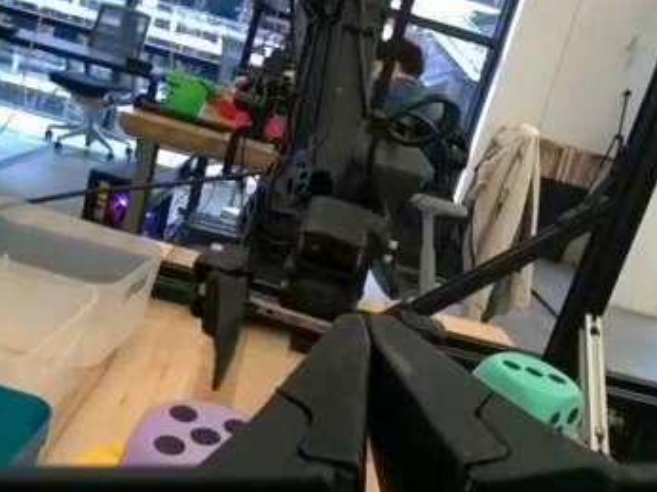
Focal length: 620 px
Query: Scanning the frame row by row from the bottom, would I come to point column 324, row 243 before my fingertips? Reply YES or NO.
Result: NO
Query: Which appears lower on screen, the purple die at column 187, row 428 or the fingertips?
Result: the purple die at column 187, row 428
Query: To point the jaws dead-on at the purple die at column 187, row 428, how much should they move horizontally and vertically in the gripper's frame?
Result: left by 8.4 cm, down by 16.6 cm
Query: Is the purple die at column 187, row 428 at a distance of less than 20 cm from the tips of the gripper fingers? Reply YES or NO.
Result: NO
